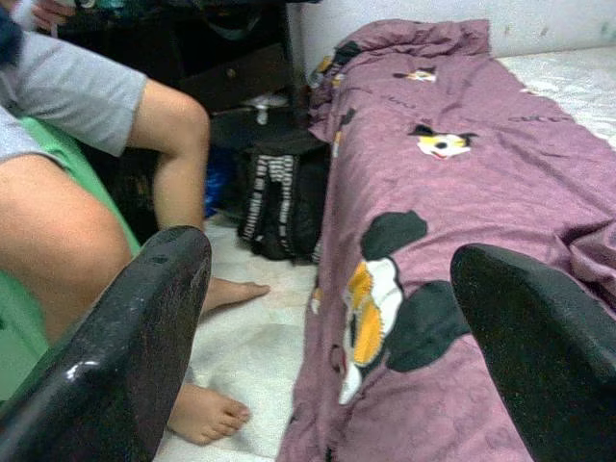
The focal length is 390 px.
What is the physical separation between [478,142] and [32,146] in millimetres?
695

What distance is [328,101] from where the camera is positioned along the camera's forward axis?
1.362 meters

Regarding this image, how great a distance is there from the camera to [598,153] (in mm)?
636

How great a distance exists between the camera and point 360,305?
496 mm

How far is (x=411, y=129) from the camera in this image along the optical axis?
0.804 metres

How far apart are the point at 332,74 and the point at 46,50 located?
861 mm

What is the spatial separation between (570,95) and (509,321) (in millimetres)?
1108

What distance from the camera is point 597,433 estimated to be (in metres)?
0.057

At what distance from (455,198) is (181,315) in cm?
53.8

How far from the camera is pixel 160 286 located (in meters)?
0.068

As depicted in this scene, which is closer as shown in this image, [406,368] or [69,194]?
[406,368]

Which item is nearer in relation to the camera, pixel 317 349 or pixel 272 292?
pixel 317 349

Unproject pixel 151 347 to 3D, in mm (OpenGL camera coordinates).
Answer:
(-26, -20, -65)

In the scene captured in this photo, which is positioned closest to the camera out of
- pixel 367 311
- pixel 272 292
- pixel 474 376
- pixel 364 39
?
pixel 474 376

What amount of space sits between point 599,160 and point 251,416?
2.536 feet

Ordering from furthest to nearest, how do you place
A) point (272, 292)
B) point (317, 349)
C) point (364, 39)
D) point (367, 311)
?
point (364, 39) → point (272, 292) → point (317, 349) → point (367, 311)

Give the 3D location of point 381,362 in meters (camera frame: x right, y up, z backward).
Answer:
(0.073, -0.134, -0.395)

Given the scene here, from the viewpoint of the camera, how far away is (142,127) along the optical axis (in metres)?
0.782

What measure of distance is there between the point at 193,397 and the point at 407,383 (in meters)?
0.550

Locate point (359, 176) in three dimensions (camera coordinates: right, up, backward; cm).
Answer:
(8.9, 9.5, -70.1)

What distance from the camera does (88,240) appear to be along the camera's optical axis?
1.419ft

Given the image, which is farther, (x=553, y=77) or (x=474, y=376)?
(x=553, y=77)

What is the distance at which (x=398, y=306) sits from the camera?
41.5 centimetres
